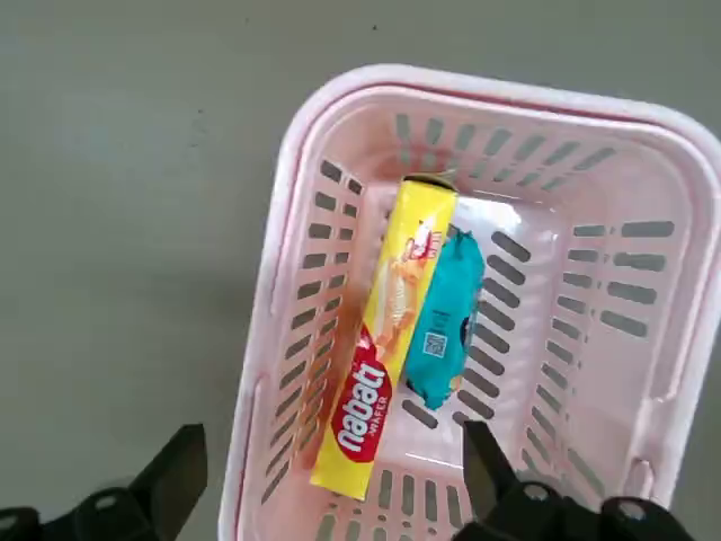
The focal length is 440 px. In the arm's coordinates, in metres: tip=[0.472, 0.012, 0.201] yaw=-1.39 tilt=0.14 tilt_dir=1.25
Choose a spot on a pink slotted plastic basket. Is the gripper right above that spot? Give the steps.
Pink slotted plastic basket: at (589, 205)
Going straight down, the gripper lands at: (368, 357)
Error right in the picture ~ 0.138 m
Error up in the picture ~ 0.090 m
Picture right, in the arm's axes = (cos(yaw), sin(yaw)) = (cos(-1.39), sin(-1.39)) = (0.180, -0.984)
Picture up, in the arm's axes = (-sin(yaw), cos(yaw)) = (0.984, 0.180)
Move = error right * picture right + error up * picture up = 0.138 * (0.180, -0.984) + 0.090 * (0.984, 0.180) = (0.113, -0.120) m
Target = tip + move = (0.472, 0.012) + (0.113, -0.120) = (0.585, -0.108) m
Distance to move = sqrt(0.113**2 + (-0.120)**2) = 0.165 m
Lined up (within 0.02 m)? 0.165 >= 0.02, so no
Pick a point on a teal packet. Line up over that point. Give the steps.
Teal packet: at (439, 344)
Going straight down, the gripper lands at: (368, 357)
Error right in the picture ~ 0.044 m
Error up in the picture ~ -0.003 m
Picture right, in the arm's axes = (cos(yaw), sin(yaw)) = (cos(-1.39), sin(-1.39)) = (0.180, -0.984)
Picture up, in the arm's axes = (-sin(yaw), cos(yaw)) = (0.984, 0.180)
Move = error right * picture right + error up * picture up = 0.044 * (0.180, -0.984) + (-0.003) * (0.984, 0.180) = (0.005, -0.044) m
Target = tip + move = (0.472, 0.012) + (0.005, -0.044) = (0.477, -0.032) m
Distance to move = sqrt(0.005**2 + (-0.044)**2) = 0.044 m
Lined up to begin with (within 0.02 m)? 0.044 >= 0.02, so no
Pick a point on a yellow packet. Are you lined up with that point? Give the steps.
Yellow packet: at (421, 214)
Going straight down, the gripper lands at: (368, 357)
Error right in the picture ~ 0.031 m
Error up in the picture ~ 0.082 m
Picture right, in the arm's axes = (cos(yaw), sin(yaw)) = (cos(-1.39), sin(-1.39)) = (0.180, -0.984)
Picture up, in the arm's axes = (-sin(yaw), cos(yaw)) = (0.984, 0.180)
Move = error right * picture right + error up * picture up = 0.031 * (0.180, -0.984) + 0.082 * (0.984, 0.180) = (0.086, -0.016) m
Target = tip + move = (0.472, 0.012) + (0.086, -0.016) = (0.558, -0.004) m
Distance to move = sqrt(0.086**2 + (-0.016)**2) = 0.087 m
Lined up (within 0.02 m)? 0.087 >= 0.02, so no
